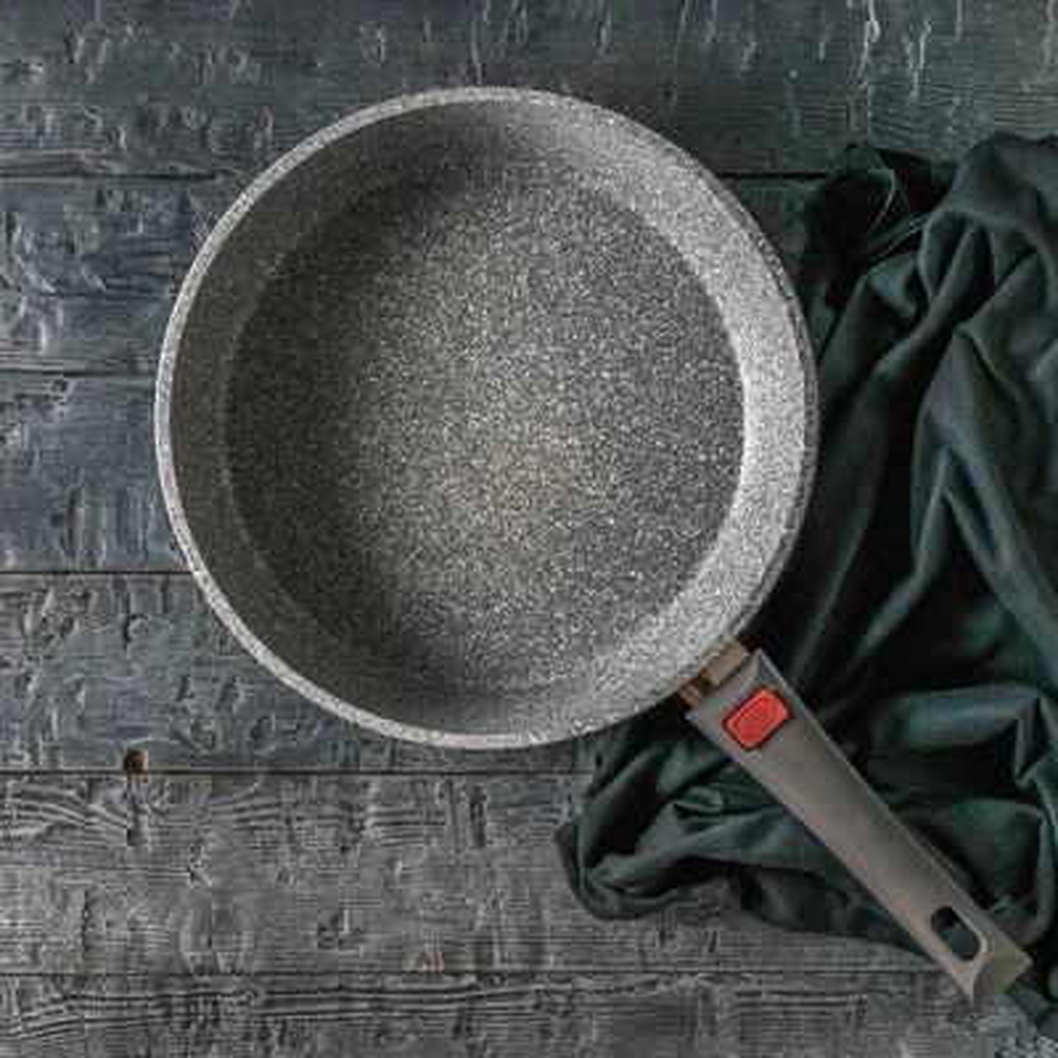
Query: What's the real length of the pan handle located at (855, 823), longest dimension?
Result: 162mm
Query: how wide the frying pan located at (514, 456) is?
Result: 278mm
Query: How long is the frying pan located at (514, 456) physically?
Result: 472mm
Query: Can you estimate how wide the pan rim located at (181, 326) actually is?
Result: 260mm
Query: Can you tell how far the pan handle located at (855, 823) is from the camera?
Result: 838mm
